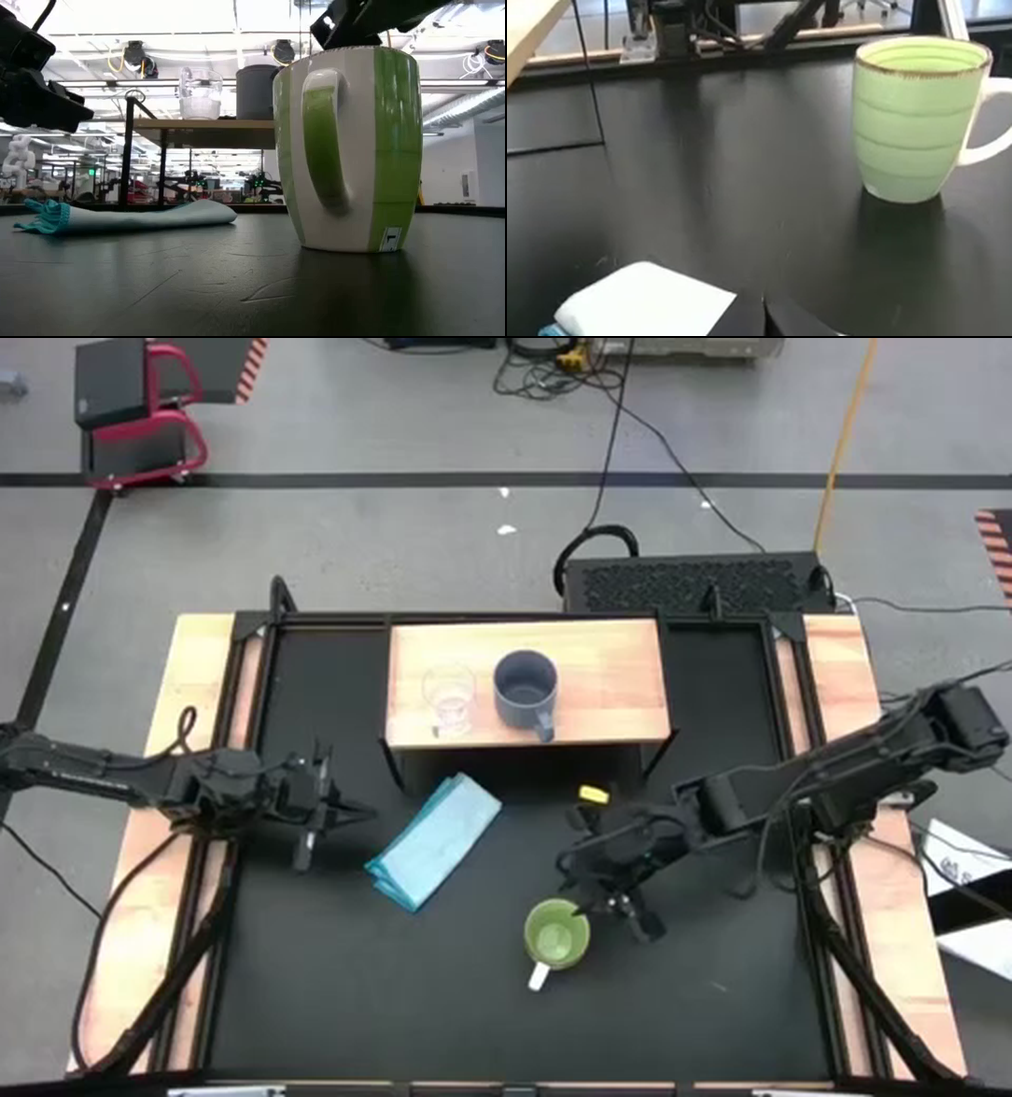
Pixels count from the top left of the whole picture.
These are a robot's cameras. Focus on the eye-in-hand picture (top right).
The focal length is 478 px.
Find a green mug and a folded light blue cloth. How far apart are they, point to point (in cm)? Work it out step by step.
Green mug: pixel (922, 117), depth ≈ 30.9 cm
Folded light blue cloth: pixel (641, 323), depth ≈ 25.9 cm
Offset across the image ≈ 21.5 cm
Depth offset = 30.9 - 25.9 = 5.0 cm
Distance = √(offset across the image² + depth offset²) = √(21.5² + 5.0²) = 22.1 cm
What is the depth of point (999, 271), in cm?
29.2
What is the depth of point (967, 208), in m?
0.349
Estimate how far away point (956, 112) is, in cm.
30.8
